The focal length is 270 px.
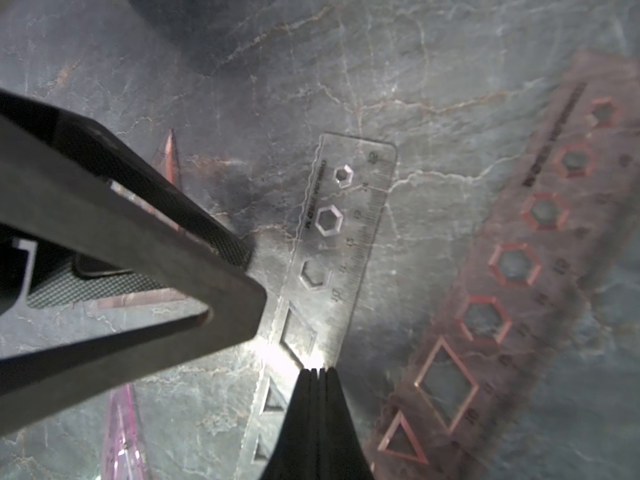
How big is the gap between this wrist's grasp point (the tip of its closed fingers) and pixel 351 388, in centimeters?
1.6

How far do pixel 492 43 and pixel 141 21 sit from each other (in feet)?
0.619

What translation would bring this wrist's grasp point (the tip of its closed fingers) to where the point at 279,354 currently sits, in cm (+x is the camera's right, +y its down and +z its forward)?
(-1.5, -0.3, 1.9)

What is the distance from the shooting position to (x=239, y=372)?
0.403 feet

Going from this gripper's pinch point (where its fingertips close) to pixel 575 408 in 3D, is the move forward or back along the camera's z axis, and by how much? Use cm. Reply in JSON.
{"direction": "back", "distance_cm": 1.8}

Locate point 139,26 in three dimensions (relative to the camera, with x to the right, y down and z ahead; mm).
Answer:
(-109, -120, 156)

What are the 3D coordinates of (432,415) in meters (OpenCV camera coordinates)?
(0.037, 0.055, 0.092)

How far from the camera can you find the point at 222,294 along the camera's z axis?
0.075 meters

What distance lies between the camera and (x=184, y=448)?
13.6 cm

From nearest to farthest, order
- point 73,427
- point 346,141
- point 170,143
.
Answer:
point 346,141 < point 170,143 < point 73,427

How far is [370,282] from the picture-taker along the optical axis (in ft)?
0.330

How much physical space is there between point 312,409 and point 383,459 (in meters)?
0.044

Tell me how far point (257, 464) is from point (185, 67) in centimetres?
18.5

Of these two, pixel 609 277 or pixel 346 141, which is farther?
pixel 346 141

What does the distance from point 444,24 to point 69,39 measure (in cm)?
25.4

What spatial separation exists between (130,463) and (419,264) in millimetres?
189

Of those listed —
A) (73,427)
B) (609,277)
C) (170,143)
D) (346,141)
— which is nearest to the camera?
(609,277)

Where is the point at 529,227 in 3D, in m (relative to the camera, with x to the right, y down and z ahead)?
(0.062, -0.004, 0.082)

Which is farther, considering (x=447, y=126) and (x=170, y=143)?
(x=170, y=143)

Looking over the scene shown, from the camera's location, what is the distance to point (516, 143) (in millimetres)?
84

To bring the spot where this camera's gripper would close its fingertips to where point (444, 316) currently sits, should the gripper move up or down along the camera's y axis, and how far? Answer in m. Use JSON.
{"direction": "up", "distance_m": 0.025}

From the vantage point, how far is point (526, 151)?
0.271ft

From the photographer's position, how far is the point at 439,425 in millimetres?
91

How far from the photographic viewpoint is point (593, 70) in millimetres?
77

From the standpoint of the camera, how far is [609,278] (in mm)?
75
